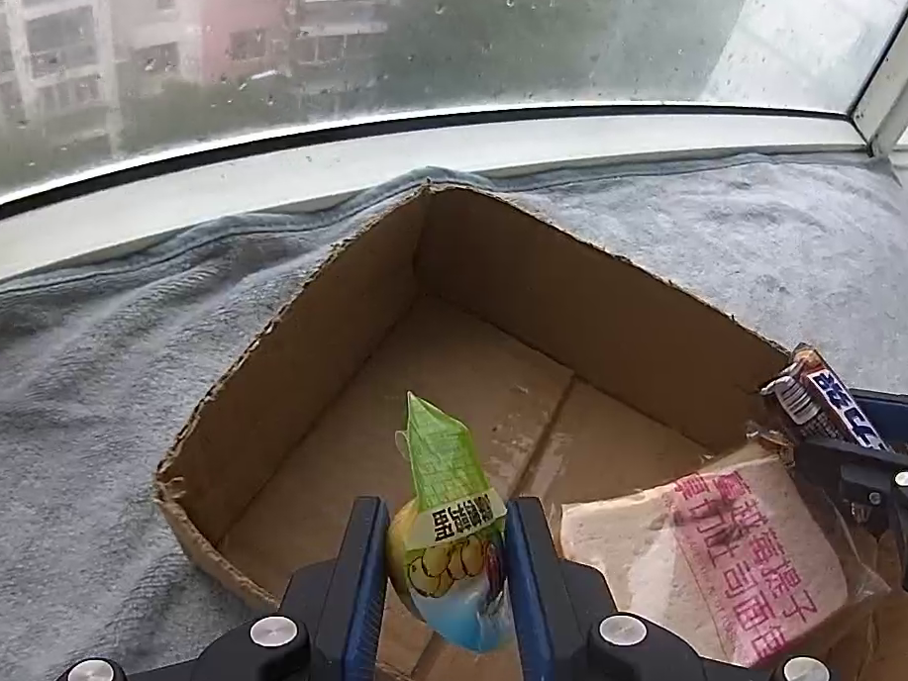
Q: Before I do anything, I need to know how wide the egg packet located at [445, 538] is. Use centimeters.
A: 2 cm
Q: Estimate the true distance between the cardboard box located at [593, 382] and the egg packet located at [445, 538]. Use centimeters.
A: 17 cm
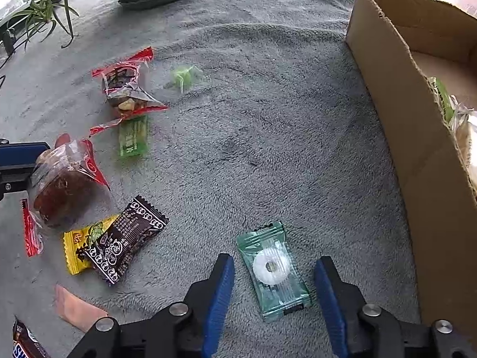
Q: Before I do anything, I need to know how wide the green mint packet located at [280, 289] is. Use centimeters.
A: 2 cm
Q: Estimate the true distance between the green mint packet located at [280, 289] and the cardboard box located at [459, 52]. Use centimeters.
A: 28 cm
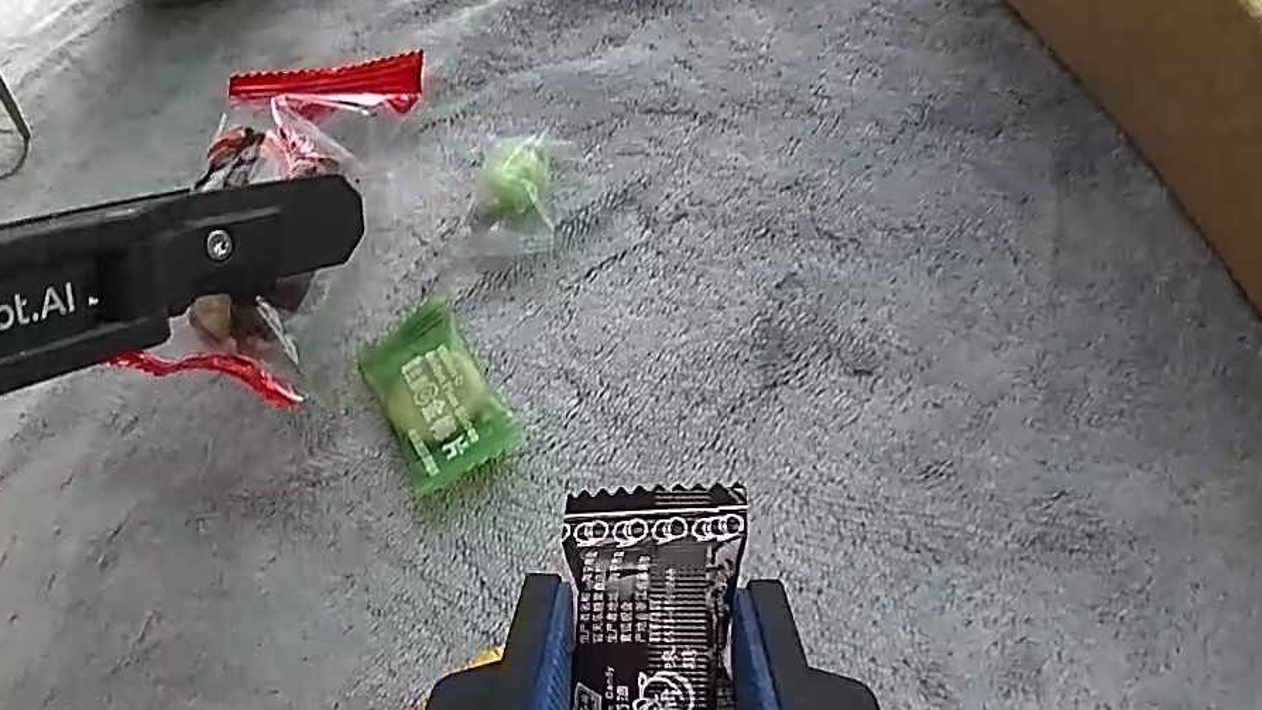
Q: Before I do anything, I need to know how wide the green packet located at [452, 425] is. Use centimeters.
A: 2 cm
